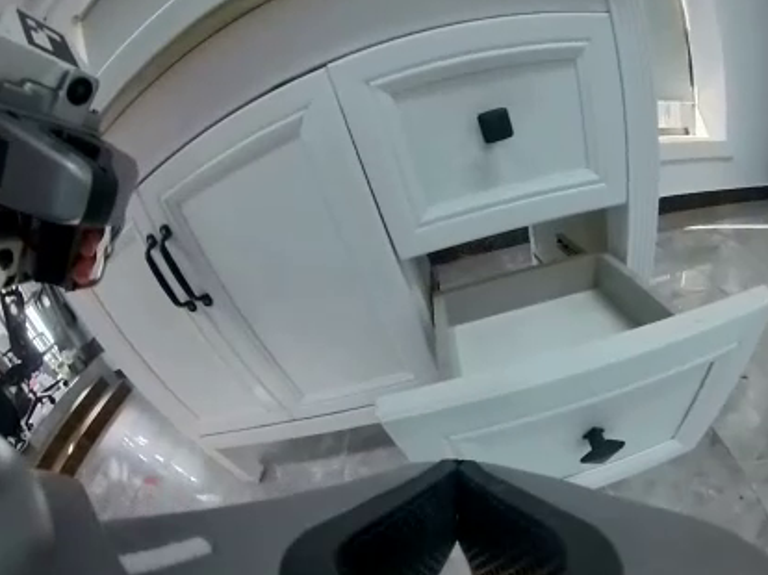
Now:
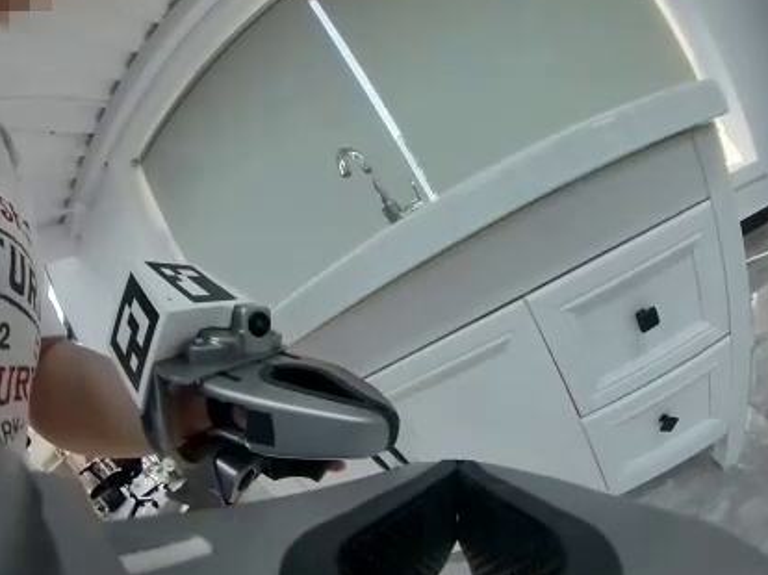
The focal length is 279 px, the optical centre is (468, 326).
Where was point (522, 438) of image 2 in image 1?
[322, 279]
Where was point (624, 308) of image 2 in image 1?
[464, 107]
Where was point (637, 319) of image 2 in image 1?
[479, 124]
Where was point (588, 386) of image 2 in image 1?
[409, 210]
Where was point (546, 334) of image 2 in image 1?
[349, 119]
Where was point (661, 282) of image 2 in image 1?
[523, 91]
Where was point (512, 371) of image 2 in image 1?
[305, 168]
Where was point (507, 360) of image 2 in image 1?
[298, 150]
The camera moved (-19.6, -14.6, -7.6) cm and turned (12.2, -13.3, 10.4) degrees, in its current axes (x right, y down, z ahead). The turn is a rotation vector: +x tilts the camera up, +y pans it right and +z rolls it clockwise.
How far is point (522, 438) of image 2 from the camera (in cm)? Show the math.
Same point in image 1: (322, 279)
Lens distortion: too large to triangulate
Depth: about 44.7 cm
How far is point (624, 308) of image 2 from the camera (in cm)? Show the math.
Same point in image 1: (464, 107)
Lens distortion: too large to triangulate
Depth: about 36.6 cm
